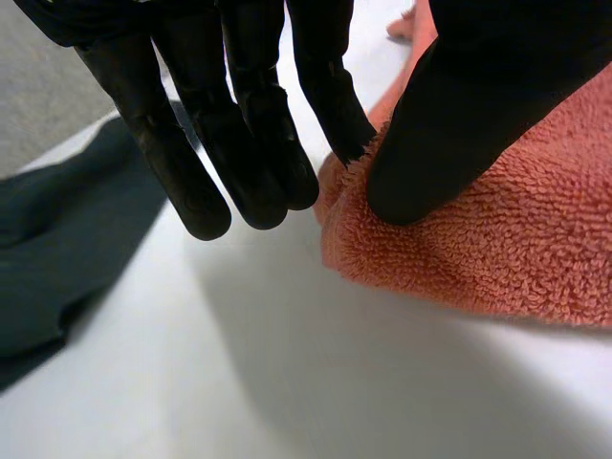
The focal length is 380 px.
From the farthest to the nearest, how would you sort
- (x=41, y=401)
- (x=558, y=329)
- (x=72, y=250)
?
(x=72, y=250) → (x=41, y=401) → (x=558, y=329)

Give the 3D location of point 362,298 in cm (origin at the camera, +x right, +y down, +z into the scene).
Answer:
(2.0, 2.4, 13.6)

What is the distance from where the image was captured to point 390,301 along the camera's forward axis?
0.131m

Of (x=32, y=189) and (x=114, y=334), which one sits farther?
(x=32, y=189)

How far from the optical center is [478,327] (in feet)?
0.378

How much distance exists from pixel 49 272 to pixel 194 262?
9.3 cm

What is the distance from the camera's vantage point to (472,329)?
0.379ft

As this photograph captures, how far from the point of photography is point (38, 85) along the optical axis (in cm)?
47.8

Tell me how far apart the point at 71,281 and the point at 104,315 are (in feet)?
0.121

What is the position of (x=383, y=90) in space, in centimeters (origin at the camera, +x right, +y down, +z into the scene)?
(5.0, -9.2, 24.1)

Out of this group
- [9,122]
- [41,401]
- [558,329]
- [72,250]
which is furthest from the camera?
[9,122]

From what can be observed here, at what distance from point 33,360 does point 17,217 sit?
0.133 m

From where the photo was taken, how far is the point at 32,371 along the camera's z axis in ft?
0.560

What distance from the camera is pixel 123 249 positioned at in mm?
217

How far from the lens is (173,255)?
19.7 cm

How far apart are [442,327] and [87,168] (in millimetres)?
270

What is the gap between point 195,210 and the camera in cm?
10.9

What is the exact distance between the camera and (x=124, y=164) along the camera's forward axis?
280mm

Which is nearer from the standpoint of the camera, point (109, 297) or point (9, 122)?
point (109, 297)

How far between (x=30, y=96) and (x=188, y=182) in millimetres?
515

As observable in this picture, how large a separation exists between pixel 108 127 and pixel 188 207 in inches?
9.36

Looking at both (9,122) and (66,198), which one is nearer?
(66,198)

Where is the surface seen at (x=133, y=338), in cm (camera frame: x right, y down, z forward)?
(-7.7, 4.7, 16.6)
